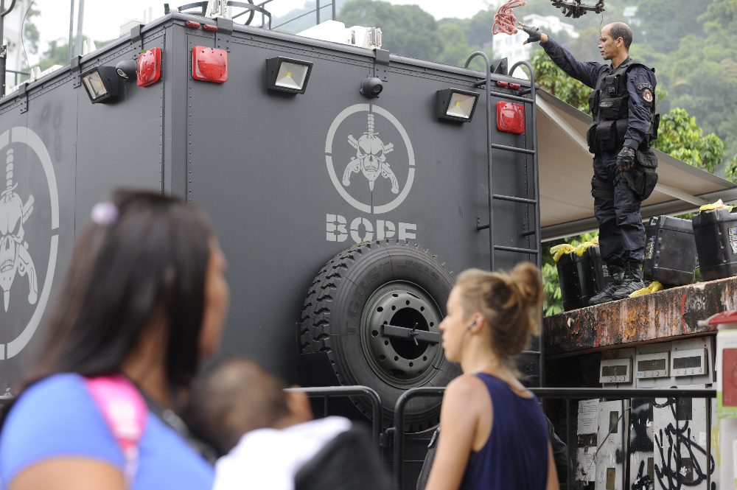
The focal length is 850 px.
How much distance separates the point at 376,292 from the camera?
4859 mm

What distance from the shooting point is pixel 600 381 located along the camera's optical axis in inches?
229

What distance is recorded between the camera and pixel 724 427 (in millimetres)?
3371

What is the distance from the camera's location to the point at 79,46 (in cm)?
593

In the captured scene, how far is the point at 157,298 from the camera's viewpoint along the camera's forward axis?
1.27 m

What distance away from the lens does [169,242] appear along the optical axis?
1287 mm

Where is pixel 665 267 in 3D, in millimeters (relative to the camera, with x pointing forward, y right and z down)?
(5855, 2052, 153)

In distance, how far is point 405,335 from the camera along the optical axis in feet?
15.9

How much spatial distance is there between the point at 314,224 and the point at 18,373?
2253 mm

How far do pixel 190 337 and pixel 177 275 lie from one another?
11 centimetres

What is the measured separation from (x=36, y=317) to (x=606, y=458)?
12.3ft

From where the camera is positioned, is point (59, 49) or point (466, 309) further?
point (59, 49)

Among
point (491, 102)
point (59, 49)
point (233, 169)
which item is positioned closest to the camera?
point (233, 169)

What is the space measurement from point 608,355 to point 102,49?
3836 millimetres

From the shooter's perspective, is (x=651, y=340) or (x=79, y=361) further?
(x=651, y=340)

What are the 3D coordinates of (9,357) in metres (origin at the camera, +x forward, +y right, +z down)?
(5.68, -2.40, 0.75)

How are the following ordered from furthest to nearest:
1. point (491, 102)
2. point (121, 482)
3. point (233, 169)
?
point (491, 102)
point (233, 169)
point (121, 482)

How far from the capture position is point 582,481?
5.51m

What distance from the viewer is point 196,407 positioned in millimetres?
1515

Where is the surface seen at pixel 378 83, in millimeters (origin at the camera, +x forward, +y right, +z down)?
(5266, 62, -1002)

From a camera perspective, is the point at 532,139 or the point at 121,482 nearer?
the point at 121,482

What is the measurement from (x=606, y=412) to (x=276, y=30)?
10.5ft

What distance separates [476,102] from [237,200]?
1882 mm
